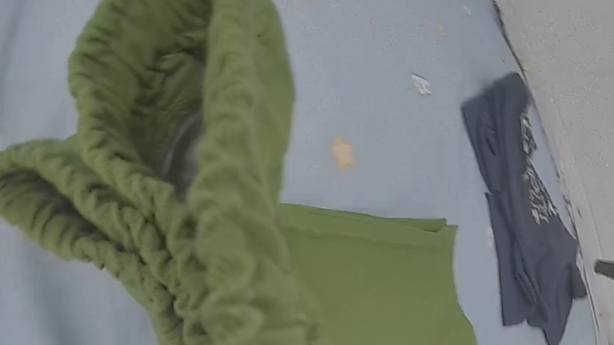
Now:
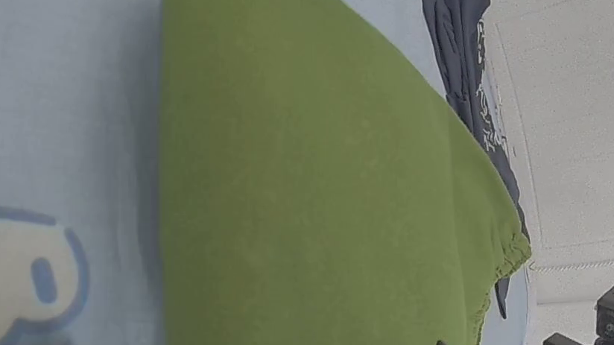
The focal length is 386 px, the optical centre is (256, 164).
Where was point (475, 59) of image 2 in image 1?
[520, 151]
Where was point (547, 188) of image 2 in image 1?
[611, 242]
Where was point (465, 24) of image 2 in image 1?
[506, 126]
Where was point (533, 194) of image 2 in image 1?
[599, 249]
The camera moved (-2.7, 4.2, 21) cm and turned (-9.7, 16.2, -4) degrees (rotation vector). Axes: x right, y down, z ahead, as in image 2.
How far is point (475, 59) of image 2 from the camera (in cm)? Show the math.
In image 1: (520, 151)
Lens distortion: too large to triangulate
Depth by eye ≈ 52.5 cm
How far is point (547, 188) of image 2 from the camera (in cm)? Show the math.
In image 1: (611, 242)
Lens distortion: too large to triangulate
Depth by eye ≈ 67.5 cm
